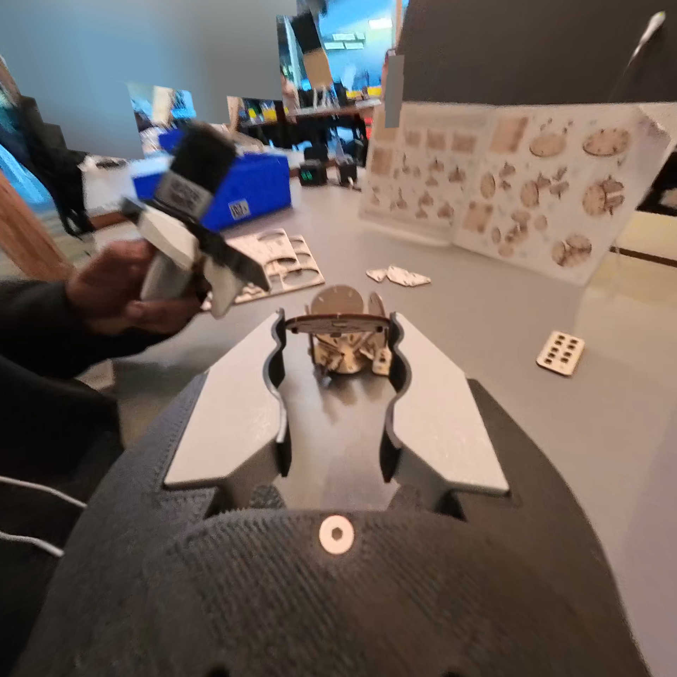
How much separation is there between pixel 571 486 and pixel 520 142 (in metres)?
0.375

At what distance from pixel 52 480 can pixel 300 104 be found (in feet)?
13.537

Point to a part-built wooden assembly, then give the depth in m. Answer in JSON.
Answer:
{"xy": [340, 357], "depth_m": 0.248}

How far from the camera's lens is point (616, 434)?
0.196m

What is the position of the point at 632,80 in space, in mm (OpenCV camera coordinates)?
(295, -259, 285)

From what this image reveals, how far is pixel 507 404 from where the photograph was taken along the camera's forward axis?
223 mm

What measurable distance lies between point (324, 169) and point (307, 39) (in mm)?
2416

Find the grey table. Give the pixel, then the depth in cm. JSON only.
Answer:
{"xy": [476, 366], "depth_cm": 25.4}

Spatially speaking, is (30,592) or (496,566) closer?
(496,566)

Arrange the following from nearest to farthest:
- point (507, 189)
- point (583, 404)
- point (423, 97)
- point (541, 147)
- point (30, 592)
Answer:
point (30, 592) < point (583, 404) < point (541, 147) < point (507, 189) < point (423, 97)

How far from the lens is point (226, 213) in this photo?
1.937 ft

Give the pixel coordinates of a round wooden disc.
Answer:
(337,325)

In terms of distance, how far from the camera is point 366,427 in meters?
0.220

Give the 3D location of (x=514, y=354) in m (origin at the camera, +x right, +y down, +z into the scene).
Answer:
(0.161, 0.015, 0.260)

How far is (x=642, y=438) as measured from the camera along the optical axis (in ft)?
0.632

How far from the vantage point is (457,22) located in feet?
1.289

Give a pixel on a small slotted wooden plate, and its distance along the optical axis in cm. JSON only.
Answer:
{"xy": [560, 353], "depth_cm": 25.2}

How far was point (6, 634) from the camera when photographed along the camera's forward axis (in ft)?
0.427

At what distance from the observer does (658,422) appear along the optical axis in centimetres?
20.0

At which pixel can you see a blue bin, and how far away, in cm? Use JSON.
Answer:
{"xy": [252, 190], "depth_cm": 60.1}

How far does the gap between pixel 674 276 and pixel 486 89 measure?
0.325 meters

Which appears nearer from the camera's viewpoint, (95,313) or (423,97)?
(95,313)
